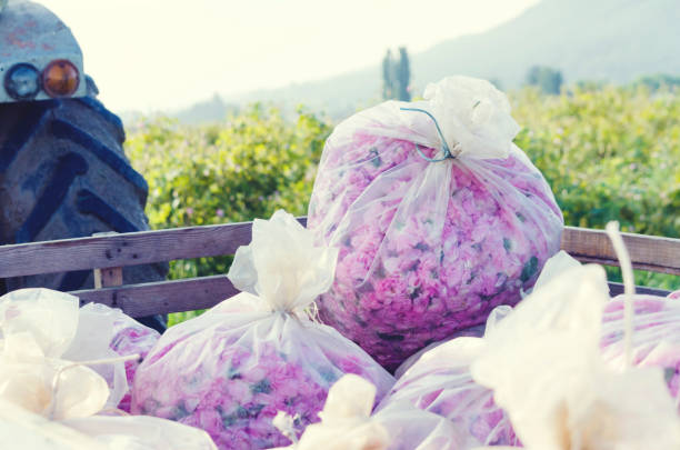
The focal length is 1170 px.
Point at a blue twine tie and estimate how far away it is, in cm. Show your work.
Pixel: (440, 136)
Edges: (416, 108), (445, 159)
Size in pixels = √((445 − 416)² + (159 − 108)²) = 59 px
Actual size ≈ 15.9 cm
Depth = focal length × actual size / size in pixels = 1170 × 15.9 / 59 = 315.3 cm
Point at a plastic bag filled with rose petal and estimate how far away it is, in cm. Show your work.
Pixel: (430, 217)
Edges: (375, 357), (486, 81)
Size in pixels = √((486 − 375)² + (357 − 81)²) = 297 px
Actual size ≈ 80.4 cm
Depth = focal length × actual size / size in pixels = 1170 × 80.4 / 297 = 316.7 cm
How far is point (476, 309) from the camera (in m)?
3.144
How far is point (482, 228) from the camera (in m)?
3.144
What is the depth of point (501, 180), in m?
3.212
